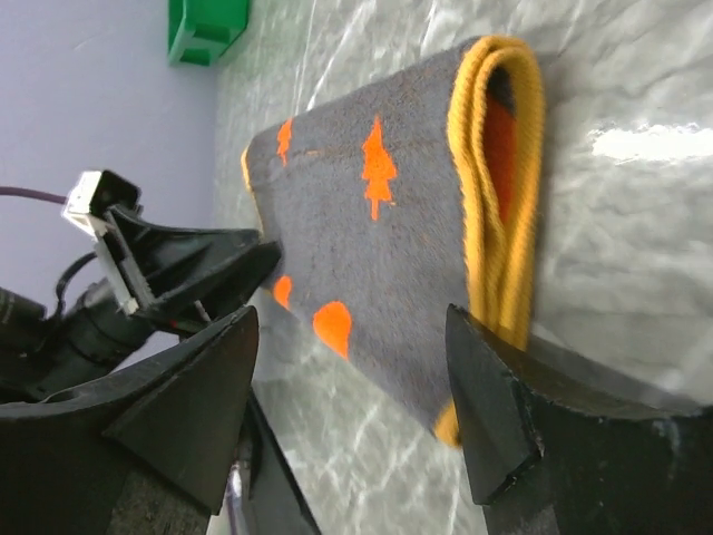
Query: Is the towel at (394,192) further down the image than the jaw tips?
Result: No.
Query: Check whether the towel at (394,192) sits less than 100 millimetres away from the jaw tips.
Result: Yes.
